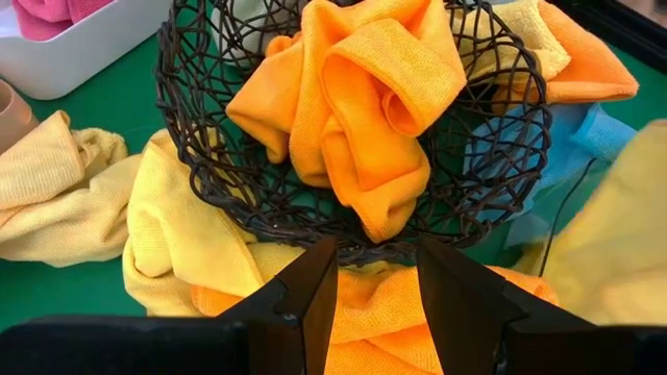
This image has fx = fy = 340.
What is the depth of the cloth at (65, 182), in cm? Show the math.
Physical size ≈ 10.9 cm
Endpoints: (54, 266), (73, 131)
Apparent size = √((73 − 54)² + (266 − 131)²) = 136 px
Depth = focal length × physical size / apparent size = 340 × 10.9 / 136 = 27.2 cm
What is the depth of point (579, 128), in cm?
27.4
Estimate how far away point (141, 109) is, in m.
0.34
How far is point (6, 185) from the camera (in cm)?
23.8
